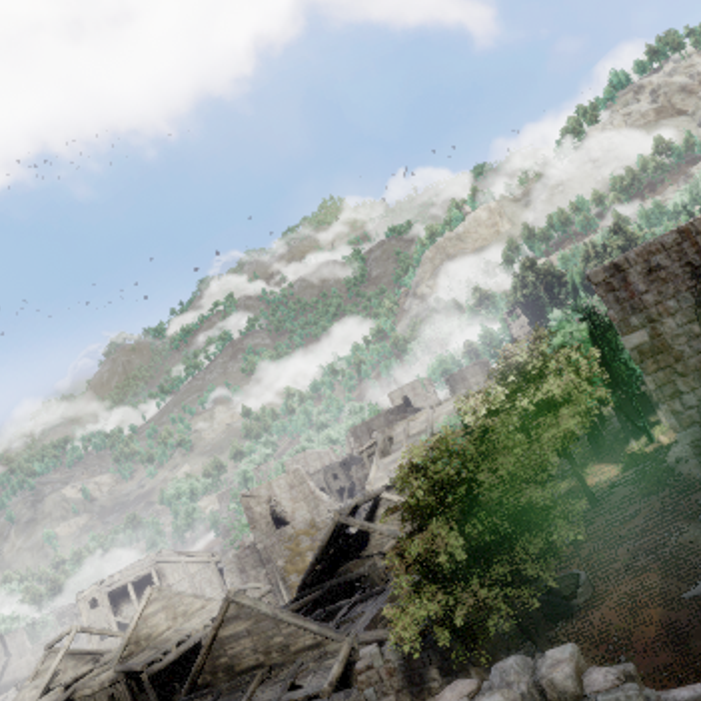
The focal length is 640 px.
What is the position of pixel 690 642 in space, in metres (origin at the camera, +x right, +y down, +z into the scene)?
(9.34, 7.85, 18.08)

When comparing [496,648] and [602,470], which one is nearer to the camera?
[496,648]

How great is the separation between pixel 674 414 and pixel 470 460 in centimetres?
617

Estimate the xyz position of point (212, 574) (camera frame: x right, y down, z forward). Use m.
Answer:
(-13.54, 21.98, 69.55)

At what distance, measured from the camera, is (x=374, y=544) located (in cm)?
4081

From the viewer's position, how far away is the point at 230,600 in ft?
92.8

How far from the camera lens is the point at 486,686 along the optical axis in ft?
31.3

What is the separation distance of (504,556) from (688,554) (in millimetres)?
7728

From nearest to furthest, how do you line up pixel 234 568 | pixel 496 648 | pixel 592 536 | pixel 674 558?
pixel 496 648, pixel 674 558, pixel 592 536, pixel 234 568

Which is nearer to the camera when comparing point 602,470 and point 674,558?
point 674,558

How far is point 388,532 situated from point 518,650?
13.0m

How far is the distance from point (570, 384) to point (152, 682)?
3290 cm

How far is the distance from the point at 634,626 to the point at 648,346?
852cm

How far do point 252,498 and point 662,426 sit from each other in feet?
124

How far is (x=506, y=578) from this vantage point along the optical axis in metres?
19.7

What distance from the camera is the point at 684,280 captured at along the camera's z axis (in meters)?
17.2

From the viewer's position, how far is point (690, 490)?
1035 inches

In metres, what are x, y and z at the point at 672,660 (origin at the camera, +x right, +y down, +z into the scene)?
(8.74, 8.23, 17.96)

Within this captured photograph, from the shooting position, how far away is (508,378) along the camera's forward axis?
30.1 meters

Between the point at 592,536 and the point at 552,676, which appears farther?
the point at 592,536

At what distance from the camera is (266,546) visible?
61607 millimetres

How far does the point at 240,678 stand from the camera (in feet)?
92.4

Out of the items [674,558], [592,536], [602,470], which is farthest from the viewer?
[602,470]
